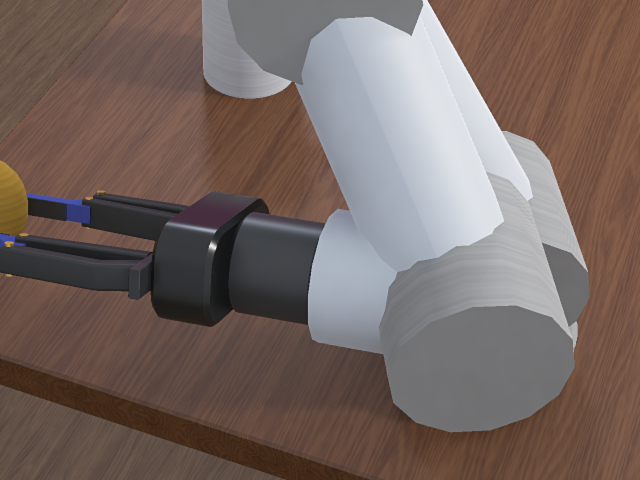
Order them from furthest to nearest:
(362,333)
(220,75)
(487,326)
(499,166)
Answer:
(220,75)
(499,166)
(362,333)
(487,326)

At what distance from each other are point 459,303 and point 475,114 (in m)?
0.139

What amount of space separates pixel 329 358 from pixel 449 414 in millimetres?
207

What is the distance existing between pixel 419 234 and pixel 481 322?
2.07 inches

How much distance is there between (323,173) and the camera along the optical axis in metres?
1.008

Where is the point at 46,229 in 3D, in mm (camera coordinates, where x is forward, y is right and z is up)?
(954, -186, 7)

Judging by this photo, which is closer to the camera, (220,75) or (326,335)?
(326,335)

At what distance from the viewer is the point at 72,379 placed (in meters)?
0.857

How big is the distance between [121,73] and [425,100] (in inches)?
18.94

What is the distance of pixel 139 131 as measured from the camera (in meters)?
1.035

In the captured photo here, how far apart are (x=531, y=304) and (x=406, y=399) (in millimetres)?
78

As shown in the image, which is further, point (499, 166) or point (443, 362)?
point (499, 166)

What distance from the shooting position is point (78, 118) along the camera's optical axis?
104.4 cm

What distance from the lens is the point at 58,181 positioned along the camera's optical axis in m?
0.991

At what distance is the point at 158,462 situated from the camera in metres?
1.579

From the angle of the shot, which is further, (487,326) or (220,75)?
(220,75)

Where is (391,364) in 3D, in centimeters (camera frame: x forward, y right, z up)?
(65.1, 3.3, -5.8)

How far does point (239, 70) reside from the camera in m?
1.053

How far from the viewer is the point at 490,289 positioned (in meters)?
0.637

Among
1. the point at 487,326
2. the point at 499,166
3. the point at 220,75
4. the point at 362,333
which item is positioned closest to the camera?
the point at 487,326

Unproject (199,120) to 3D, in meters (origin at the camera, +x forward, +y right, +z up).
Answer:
(1.048, -0.090, 0.089)

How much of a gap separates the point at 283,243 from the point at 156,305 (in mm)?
70

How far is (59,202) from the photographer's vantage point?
0.784 m
